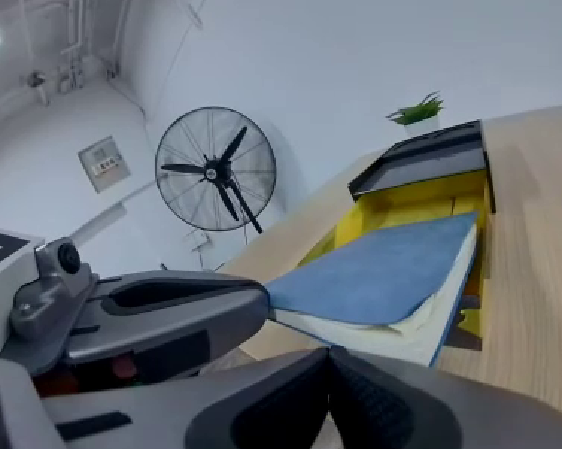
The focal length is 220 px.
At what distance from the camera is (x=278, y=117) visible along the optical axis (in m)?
1.287

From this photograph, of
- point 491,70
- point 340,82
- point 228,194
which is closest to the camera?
point 491,70

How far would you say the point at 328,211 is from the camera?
0.535m

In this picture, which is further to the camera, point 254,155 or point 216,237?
point 216,237

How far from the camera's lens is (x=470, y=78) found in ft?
1.814

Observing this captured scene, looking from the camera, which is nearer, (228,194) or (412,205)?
(412,205)

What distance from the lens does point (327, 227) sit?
0.446m

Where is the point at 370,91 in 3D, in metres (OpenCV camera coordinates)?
(0.364, -0.589, 0.855)

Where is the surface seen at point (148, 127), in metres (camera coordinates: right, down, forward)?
(-1.723, -1.222, 2.694)

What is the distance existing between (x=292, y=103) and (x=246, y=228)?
4.657 ft

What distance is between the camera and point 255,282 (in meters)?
0.137

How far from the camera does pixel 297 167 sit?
4.595 feet

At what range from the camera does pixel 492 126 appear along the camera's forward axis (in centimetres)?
49.0

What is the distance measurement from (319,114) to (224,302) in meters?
1.172

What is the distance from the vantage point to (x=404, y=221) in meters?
0.294

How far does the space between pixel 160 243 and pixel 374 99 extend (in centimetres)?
275.8

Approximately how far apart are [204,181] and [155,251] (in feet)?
5.698

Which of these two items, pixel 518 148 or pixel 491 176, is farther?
pixel 518 148

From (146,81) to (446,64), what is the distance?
2767 mm

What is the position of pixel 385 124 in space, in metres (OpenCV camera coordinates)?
(0.446, -0.456, 0.888)

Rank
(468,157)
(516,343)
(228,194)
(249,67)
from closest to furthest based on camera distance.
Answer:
1. (516,343)
2. (468,157)
3. (249,67)
4. (228,194)

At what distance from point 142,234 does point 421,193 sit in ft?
9.766

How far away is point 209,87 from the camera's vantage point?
1.549m
